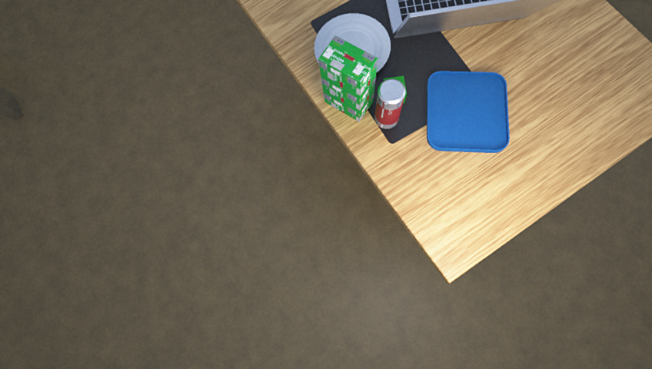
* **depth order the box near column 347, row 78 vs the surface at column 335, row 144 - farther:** the surface at column 335, row 144
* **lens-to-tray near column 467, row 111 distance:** 34.7 inches
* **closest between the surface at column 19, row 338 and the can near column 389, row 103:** the can near column 389, row 103
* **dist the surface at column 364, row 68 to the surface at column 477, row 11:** 10.6 inches
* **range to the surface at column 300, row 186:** 63.5 inches
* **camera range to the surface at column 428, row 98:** 34.8 inches
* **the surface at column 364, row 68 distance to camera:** 28.6 inches
